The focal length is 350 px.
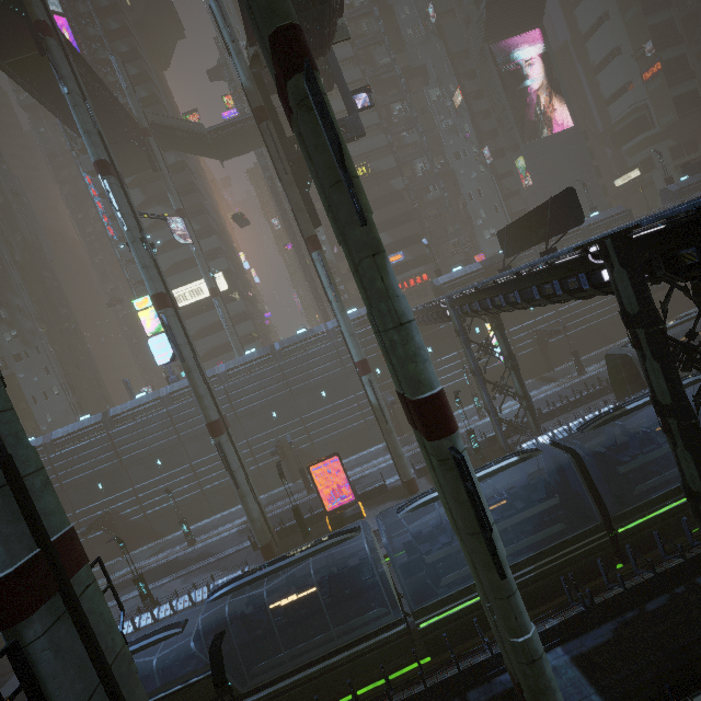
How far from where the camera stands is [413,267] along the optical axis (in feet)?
154

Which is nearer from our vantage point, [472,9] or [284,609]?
[284,609]

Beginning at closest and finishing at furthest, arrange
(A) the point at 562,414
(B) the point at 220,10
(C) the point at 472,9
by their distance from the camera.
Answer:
(B) the point at 220,10, (A) the point at 562,414, (C) the point at 472,9

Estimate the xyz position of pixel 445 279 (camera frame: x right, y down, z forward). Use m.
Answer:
(10.26, -7.65, 37.97)

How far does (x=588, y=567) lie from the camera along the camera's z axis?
13.4 metres

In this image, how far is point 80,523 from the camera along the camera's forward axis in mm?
34531

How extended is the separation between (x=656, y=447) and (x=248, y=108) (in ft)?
196

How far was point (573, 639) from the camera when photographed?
1172cm

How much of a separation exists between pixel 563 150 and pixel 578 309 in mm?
26651

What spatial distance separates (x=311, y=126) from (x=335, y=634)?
16.1m

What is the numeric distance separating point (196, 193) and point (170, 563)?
42.2 metres

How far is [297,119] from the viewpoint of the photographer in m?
8.68

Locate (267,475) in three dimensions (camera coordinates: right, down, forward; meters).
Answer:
(-8.56, 12.98, 36.28)

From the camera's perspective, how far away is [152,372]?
7231 cm

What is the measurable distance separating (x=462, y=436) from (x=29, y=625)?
28758 millimetres

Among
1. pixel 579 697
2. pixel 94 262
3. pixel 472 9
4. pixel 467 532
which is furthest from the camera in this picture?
pixel 94 262

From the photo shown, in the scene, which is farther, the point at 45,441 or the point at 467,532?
the point at 45,441

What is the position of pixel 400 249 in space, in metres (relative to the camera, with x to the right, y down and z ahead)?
(6.67, -13.55, 46.88)

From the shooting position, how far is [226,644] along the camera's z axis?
13938 millimetres

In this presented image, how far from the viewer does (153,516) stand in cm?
3516

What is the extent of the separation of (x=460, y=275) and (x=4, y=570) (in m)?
38.3

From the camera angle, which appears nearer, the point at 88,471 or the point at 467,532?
the point at 467,532

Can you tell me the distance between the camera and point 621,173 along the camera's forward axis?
6650 centimetres
